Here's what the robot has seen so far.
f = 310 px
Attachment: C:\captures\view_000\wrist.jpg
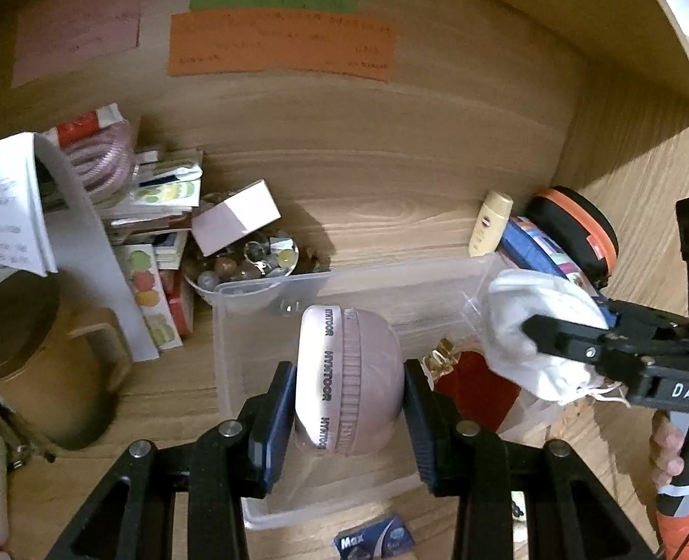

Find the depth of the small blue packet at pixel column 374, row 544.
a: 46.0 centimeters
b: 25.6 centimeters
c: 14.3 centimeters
c: 14.3 centimeters
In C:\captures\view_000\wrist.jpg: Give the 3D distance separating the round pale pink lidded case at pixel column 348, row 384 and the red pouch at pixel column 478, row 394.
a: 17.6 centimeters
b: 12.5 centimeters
a: 17.6 centimeters
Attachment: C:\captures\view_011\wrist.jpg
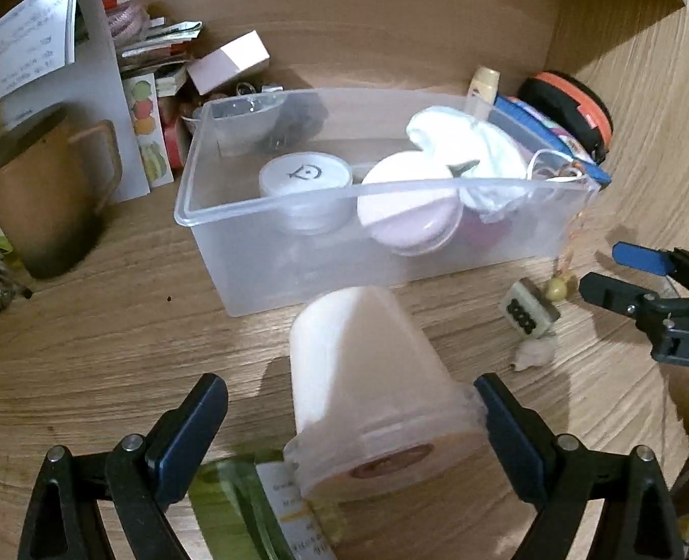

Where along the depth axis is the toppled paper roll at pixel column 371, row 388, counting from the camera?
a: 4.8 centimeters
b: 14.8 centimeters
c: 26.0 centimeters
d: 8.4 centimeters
d: 8.4 centimeters
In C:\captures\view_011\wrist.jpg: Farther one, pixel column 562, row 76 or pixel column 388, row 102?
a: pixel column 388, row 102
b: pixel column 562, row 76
b: pixel column 562, row 76
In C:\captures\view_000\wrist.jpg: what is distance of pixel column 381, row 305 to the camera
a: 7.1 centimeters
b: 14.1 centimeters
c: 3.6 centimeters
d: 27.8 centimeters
d: 27.8 centimeters
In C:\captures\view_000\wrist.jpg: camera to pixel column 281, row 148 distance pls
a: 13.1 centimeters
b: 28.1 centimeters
b: 28.1 centimeters
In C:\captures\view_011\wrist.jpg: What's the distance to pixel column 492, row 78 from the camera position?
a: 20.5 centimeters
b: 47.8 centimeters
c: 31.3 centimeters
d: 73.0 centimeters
c: 31.3 centimeters
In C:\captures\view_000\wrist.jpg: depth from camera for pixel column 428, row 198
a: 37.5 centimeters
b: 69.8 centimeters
a: 37.5 centimeters
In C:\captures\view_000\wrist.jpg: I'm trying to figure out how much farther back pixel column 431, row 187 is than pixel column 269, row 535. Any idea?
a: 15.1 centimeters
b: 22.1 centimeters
b: 22.1 centimeters
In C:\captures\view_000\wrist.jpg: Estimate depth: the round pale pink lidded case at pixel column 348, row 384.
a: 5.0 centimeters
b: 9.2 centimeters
b: 9.2 centimeters
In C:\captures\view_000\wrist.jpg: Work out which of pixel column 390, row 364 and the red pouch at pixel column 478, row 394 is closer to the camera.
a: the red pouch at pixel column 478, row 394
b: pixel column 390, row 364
b: pixel column 390, row 364
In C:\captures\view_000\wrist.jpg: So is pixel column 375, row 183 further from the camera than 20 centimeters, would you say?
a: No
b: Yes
b: Yes
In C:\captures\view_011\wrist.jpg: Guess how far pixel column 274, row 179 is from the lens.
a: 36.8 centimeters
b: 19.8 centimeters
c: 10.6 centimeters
b: 19.8 centimeters
